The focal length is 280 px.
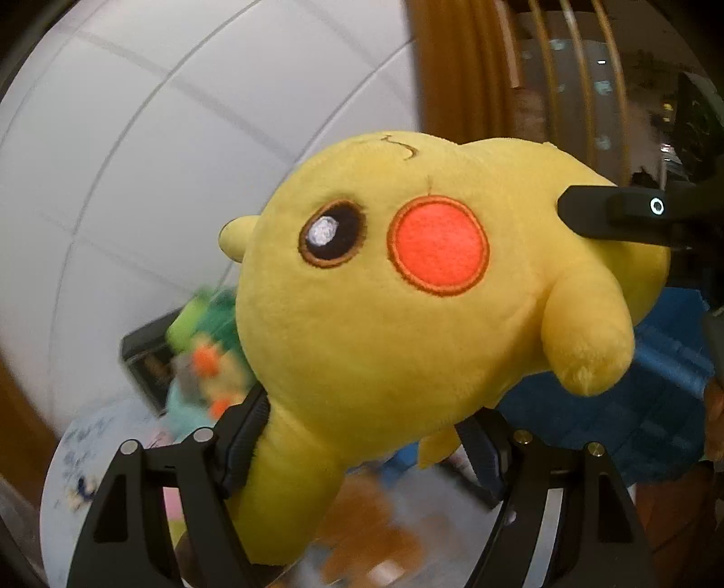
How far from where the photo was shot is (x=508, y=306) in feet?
0.205

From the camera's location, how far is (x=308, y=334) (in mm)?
69

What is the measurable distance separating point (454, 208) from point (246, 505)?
108 mm

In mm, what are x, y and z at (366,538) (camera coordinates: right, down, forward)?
(6, 248, 218)

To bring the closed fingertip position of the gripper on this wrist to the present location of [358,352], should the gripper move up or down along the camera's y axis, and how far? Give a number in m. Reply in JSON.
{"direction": "up", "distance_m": 0.023}

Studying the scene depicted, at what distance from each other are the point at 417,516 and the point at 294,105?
2.834 ft

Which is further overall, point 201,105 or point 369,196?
point 201,105

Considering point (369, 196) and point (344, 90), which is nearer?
point (369, 196)

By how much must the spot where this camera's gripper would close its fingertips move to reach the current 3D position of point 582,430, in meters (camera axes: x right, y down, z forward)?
(0.268, 0.118, 0.100)

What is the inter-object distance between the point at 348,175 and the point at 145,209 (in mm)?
627

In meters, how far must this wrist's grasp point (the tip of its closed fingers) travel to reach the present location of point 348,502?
0.228

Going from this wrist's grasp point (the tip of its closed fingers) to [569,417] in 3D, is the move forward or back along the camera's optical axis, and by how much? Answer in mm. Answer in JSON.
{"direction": "forward", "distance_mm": 116}

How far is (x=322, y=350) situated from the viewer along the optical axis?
2.68 inches

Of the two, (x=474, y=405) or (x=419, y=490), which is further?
(x=419, y=490)

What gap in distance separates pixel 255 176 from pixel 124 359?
49.8 cm

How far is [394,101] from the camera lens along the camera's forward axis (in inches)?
26.85

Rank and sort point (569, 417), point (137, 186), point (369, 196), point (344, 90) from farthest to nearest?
point (344, 90), point (137, 186), point (569, 417), point (369, 196)

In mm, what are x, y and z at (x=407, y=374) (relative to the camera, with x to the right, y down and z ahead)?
(11, 16, 64)

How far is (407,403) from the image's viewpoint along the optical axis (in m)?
0.066

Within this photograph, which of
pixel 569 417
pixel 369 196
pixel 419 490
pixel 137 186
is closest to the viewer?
pixel 369 196

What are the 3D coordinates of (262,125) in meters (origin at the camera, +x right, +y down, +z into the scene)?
(-0.232, -0.421, 0.525)

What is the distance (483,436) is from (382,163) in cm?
8.6

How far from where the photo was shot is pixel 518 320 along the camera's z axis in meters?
0.063

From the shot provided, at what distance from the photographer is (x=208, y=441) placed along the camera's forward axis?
0.225 ft

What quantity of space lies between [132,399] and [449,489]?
0.755 metres

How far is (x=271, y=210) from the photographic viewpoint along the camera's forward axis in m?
0.075

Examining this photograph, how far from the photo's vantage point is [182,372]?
334 millimetres
